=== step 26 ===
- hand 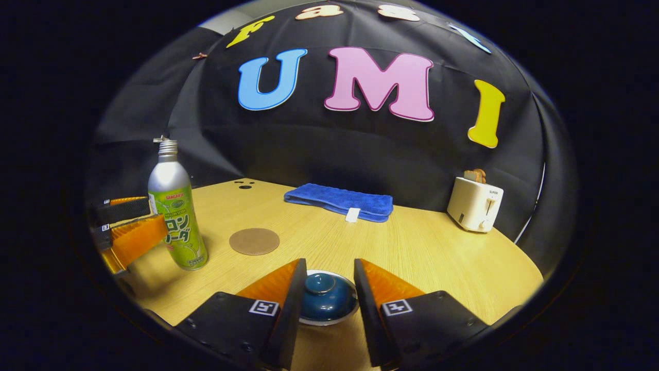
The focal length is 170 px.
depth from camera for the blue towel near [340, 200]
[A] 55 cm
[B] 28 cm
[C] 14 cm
A
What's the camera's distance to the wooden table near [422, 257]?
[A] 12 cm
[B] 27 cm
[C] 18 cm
B
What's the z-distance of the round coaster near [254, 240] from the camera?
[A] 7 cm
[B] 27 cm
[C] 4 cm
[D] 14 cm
B
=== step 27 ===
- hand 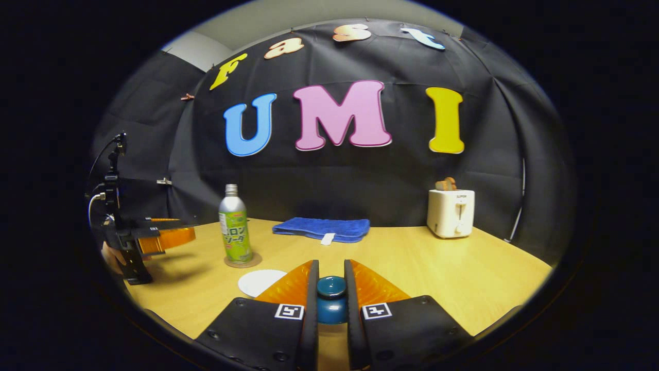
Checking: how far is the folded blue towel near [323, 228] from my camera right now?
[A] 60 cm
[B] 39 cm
A
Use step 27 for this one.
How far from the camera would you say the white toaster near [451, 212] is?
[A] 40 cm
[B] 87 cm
A
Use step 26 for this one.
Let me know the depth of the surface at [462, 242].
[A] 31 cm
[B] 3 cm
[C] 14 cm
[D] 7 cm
A
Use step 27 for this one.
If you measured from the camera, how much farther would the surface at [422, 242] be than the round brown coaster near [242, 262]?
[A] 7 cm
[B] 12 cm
B
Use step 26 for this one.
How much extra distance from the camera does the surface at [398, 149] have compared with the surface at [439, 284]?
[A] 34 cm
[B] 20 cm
A
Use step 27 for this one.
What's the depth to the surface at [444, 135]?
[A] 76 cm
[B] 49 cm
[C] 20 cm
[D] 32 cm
B
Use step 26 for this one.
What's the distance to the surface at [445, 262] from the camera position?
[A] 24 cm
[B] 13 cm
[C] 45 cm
A
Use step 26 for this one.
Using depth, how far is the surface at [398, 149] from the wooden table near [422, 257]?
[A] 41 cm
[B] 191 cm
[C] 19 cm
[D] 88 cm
A
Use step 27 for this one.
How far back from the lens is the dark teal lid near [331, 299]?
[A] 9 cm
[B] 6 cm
A
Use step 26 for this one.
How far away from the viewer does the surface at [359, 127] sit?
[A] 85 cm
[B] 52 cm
B
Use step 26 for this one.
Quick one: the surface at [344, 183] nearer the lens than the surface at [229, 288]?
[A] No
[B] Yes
A
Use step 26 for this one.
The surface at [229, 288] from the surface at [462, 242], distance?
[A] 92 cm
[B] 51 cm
B
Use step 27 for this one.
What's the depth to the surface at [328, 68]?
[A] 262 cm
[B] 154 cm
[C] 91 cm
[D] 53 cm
D
